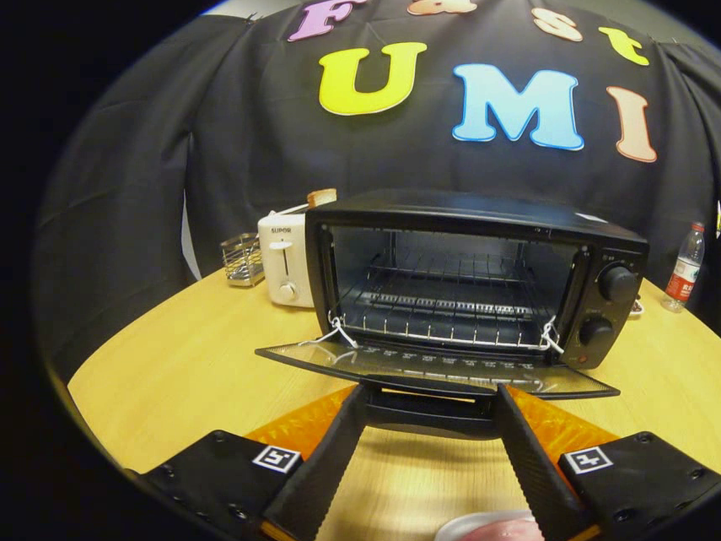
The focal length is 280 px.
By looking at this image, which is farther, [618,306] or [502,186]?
[502,186]

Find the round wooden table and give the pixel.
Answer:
(177, 366)

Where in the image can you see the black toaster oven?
(474,274)

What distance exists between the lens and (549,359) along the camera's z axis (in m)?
0.22

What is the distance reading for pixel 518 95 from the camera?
48.5cm

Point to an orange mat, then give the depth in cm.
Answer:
[295, 426], 9.8 cm

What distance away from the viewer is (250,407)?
24.5cm

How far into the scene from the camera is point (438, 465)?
163mm

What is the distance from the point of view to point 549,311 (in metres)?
0.24

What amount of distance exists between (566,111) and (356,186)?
0.61 m

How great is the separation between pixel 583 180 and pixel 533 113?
24.3cm

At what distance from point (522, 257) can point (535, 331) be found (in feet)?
0.58

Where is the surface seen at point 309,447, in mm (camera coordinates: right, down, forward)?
(-25, 73, 82)

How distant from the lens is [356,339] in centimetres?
30.8

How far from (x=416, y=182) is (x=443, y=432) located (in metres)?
0.64

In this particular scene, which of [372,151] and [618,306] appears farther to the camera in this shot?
[372,151]

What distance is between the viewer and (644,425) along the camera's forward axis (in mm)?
115

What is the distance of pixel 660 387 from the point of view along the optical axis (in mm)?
144

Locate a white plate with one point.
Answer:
(443, 537)

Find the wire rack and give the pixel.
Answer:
[440,308]

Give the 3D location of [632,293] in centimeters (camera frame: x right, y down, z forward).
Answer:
(23.5, 2.0, 15.4)

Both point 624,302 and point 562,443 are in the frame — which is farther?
point 624,302

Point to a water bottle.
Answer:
(684, 269)
